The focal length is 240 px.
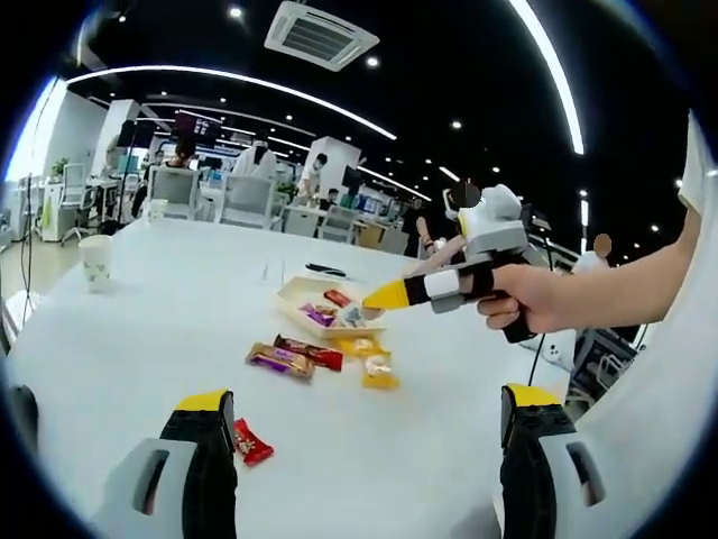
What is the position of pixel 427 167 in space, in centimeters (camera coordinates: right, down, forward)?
(149.0, -260.1, 494.8)

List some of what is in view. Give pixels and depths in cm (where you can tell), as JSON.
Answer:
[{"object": "paper cup", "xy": [95, 258]}, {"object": "cream hexagonal tray", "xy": [294, 294], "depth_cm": 46.2}, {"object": "small red candy", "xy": [250, 441], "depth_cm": 15.1}]

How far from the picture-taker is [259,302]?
0.40m

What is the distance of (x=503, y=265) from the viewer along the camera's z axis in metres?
0.21

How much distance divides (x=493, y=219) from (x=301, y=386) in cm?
28.3

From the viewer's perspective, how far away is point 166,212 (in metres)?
1.32

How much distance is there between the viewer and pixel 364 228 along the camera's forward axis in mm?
4670

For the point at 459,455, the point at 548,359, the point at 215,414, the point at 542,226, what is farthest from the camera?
the point at 542,226

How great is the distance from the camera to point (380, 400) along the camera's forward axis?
0.886ft

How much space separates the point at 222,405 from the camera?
0.08 m

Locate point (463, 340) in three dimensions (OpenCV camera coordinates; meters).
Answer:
(0.238, 0.145, 0.518)

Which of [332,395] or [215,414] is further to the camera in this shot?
[332,395]

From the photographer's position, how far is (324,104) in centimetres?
307.0

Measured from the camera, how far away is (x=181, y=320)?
0.27 meters

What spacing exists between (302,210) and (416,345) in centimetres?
270.6

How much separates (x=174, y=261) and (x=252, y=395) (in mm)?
414

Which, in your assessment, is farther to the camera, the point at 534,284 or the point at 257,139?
the point at 257,139

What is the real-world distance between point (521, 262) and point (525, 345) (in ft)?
1.79
